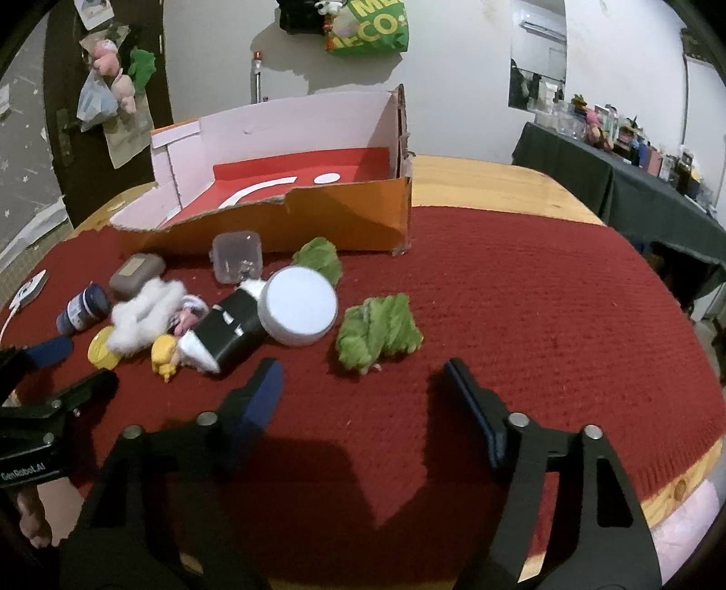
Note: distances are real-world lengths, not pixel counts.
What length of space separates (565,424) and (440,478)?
6.5 centimetres

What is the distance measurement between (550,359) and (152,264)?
280 mm

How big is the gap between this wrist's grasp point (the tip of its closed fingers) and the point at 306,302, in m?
0.04

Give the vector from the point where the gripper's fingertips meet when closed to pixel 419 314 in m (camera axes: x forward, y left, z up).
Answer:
(0.020, -0.031, 0.023)

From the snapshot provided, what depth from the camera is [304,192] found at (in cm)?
15.0

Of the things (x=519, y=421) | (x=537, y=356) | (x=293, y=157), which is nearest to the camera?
(x=519, y=421)

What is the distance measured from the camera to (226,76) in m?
0.96

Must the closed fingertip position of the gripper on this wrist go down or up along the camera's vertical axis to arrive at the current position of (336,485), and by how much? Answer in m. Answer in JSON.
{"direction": "down", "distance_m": 0.036}

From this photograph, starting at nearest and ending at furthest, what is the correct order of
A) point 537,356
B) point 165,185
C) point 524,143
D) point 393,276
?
point 537,356 → point 393,276 → point 165,185 → point 524,143

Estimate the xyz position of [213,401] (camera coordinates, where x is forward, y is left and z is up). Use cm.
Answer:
(11.0, 6.8, -5.3)

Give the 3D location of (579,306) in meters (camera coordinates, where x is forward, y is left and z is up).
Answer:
(0.146, -0.147, -0.011)

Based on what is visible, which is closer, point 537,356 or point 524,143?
point 537,356

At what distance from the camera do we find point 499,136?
1.03 meters

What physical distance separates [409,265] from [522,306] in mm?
78

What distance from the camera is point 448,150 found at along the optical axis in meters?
1.12

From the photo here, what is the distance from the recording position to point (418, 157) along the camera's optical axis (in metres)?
0.41

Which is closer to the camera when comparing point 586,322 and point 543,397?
point 543,397

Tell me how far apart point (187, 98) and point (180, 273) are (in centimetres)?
154.6

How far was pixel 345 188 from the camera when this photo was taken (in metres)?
0.15

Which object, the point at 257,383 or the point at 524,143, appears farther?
the point at 524,143

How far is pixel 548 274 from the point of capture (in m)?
0.17

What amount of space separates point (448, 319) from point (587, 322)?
0.10m

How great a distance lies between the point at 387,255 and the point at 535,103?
1340 mm

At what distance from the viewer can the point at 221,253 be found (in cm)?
16.8

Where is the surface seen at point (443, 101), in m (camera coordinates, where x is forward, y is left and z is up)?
(0.977, -0.362, 0.812)

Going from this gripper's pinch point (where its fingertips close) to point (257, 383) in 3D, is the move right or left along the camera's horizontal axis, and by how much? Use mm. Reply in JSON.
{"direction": "left", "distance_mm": 36}

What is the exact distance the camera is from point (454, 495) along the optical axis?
78 mm
